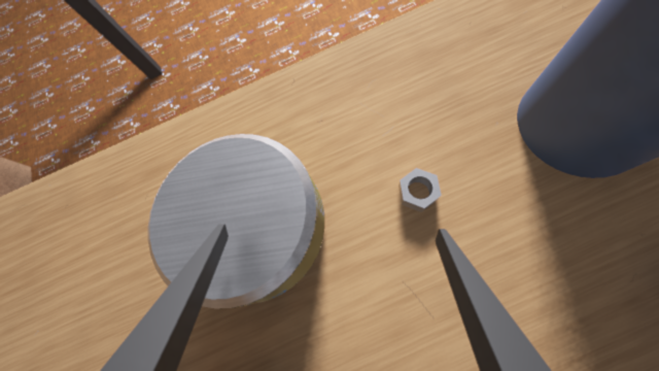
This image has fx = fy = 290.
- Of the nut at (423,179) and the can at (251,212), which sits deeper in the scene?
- Of the nut at (423,179) and the can at (251,212), the one with the larger depth is the nut.
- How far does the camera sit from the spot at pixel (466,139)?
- The camera sees the spot at pixel (466,139) at a depth of 169 millimeters.
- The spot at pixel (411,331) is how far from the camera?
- In this image, the depth of the spot at pixel (411,331) is roughly 143 millimeters.
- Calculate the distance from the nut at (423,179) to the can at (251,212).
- A straight line from the nut at (423,179) to the can at (251,212) would be 91 millimeters long.
